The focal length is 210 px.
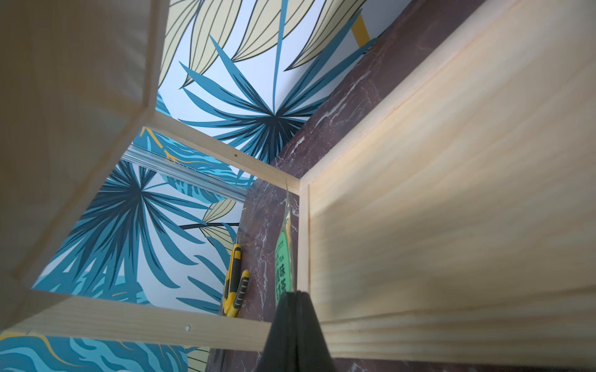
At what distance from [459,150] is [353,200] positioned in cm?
8.5

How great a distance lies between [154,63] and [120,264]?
1.563 feet

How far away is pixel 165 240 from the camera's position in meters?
0.535

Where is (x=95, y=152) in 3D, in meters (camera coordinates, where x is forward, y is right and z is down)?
(0.145, -0.137, -0.020)

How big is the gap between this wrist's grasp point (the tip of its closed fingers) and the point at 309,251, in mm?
124

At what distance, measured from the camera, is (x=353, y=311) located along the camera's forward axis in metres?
0.151

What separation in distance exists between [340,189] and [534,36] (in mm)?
152

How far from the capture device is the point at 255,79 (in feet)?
1.274

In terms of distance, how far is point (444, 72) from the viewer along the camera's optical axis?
15.5 centimetres

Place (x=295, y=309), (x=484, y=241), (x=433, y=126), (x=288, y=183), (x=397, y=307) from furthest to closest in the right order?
(x=288, y=183), (x=433, y=126), (x=397, y=307), (x=484, y=241), (x=295, y=309)

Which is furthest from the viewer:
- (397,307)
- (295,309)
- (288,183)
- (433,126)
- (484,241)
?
(288,183)

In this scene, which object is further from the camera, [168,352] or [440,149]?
[168,352]

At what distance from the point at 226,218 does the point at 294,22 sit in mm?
512

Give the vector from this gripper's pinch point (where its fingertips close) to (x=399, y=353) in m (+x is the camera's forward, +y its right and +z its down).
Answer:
(0.020, 0.058, 0.037)

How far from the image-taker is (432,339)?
0.345 feet

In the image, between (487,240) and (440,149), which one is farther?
(440,149)

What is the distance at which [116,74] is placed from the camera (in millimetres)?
136

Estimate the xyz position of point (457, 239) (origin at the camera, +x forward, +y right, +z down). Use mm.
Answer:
(112, 88, 28)

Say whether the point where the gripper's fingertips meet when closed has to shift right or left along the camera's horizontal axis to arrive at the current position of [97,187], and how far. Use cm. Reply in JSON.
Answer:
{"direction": "left", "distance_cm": 14.6}

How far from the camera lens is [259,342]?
17.2cm

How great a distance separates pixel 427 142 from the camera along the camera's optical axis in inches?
5.83

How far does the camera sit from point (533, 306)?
0.082 meters

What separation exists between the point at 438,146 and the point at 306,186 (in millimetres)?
156

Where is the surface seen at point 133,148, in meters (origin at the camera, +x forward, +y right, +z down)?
(0.560, -0.427, -0.087)

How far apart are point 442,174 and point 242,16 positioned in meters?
0.341

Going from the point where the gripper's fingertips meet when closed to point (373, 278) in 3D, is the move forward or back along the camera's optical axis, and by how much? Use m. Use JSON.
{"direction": "forward", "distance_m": 0.051}

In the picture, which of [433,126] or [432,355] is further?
[433,126]
